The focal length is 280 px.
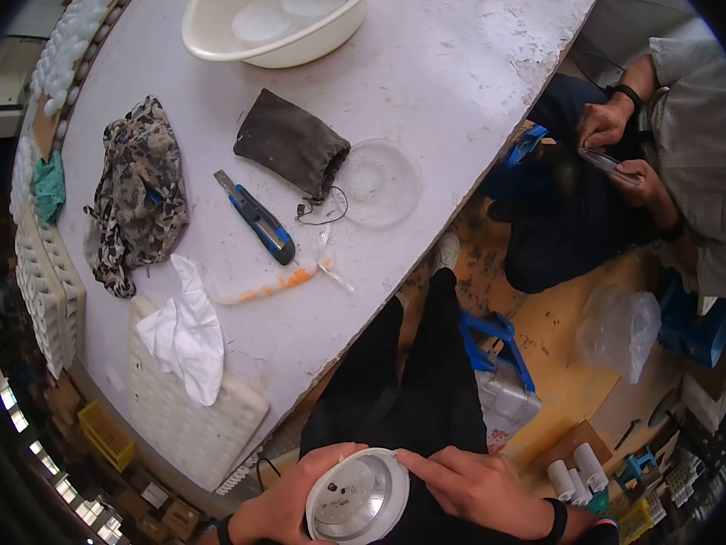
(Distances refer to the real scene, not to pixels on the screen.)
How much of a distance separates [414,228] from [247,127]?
271mm

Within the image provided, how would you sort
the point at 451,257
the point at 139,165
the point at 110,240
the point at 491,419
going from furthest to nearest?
the point at 451,257
the point at 491,419
the point at 110,240
the point at 139,165

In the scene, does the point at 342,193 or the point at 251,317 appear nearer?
the point at 342,193

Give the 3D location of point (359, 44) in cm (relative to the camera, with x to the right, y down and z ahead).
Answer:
(-0.3, -32.8, 30.2)

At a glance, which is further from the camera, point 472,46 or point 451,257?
point 451,257

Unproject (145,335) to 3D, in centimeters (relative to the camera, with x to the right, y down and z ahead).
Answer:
(-42.9, 12.4, 41.7)

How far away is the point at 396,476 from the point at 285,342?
276mm

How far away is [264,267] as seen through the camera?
1.327 feet

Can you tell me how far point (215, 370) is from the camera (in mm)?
437

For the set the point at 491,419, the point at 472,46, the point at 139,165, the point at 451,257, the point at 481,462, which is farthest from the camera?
the point at 451,257

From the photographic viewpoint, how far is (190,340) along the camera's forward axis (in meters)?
0.448

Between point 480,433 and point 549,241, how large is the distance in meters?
0.398

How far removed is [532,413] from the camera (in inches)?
23.35

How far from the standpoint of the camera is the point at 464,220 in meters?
1.075

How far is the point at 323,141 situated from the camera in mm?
305

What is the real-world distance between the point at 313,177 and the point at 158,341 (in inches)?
16.93

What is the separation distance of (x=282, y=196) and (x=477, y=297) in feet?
3.310

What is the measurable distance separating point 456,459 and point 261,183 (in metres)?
0.412

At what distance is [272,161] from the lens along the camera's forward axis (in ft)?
1.106

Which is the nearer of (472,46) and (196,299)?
(472,46)

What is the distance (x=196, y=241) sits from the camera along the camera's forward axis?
414 millimetres

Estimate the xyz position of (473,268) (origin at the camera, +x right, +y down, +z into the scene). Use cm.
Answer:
(46.7, -1.8, 111.4)

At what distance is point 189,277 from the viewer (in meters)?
0.425
